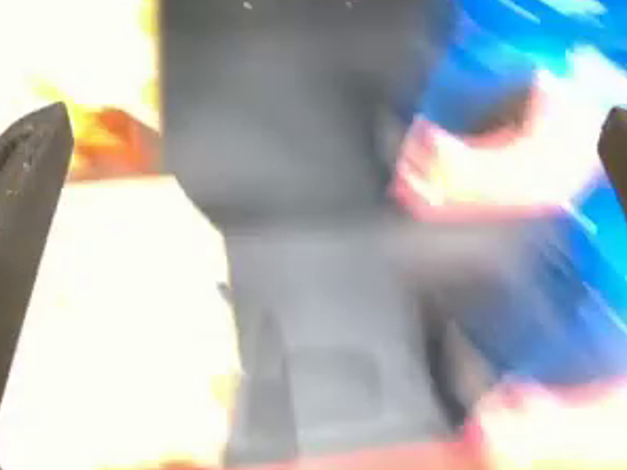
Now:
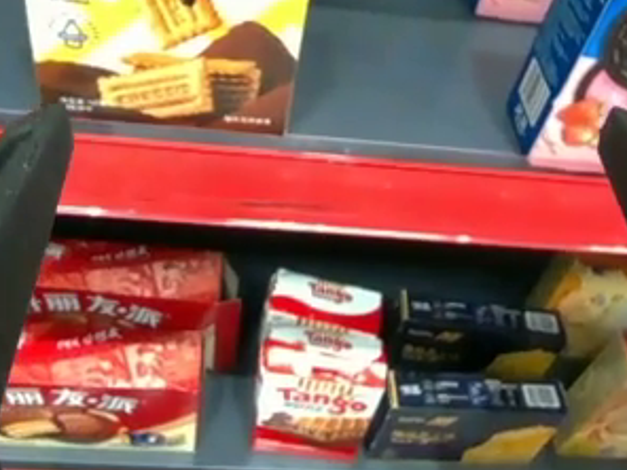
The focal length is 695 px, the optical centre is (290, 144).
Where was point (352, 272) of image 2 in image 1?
hidden
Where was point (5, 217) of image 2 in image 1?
on the gripper
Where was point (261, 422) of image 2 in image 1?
out of view
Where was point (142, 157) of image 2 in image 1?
out of view
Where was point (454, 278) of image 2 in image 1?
hidden
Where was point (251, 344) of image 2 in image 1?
out of view
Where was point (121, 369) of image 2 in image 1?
out of view
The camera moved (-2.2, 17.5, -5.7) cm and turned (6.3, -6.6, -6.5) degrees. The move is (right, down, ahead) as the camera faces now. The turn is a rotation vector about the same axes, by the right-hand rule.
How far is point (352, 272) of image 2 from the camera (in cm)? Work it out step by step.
Match in image 1: hidden, so can't triangulate
Depth ~ 75.8 cm
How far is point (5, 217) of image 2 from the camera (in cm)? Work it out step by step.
Match in image 1: it moves with the camera, so can't triangulate
Depth ~ 9.3 cm
